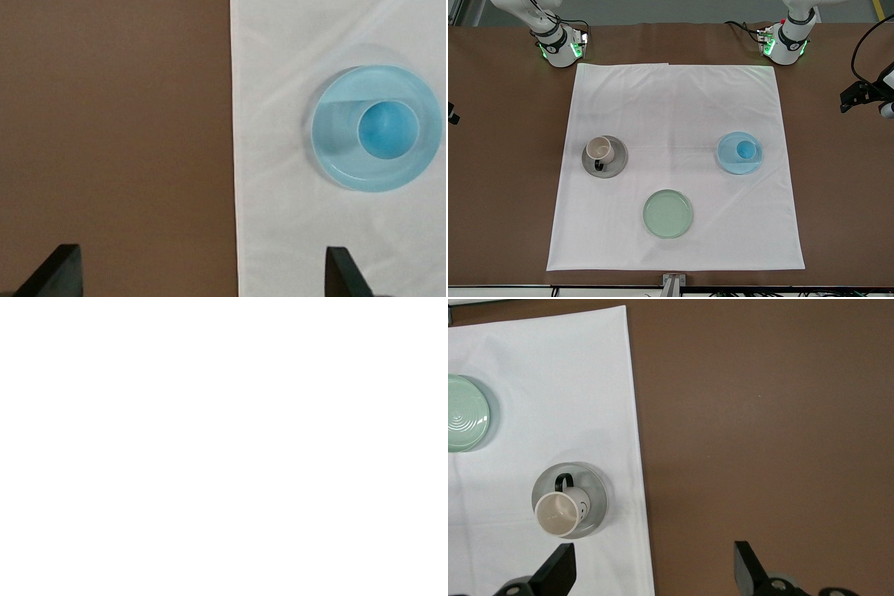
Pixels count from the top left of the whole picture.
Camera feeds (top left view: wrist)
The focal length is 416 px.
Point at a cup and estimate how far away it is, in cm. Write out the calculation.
Location: (388, 128)
Edges: (315, 129), (418, 129)
Span in the image = 418 - 315 = 103 px
True span: about 14.1 cm
Distance from the camera = focal length * true span / span in the image = 416 * 14.1 / 103 = 56.9 cm
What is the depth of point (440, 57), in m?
0.58
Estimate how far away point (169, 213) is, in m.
0.62
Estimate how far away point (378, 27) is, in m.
0.57
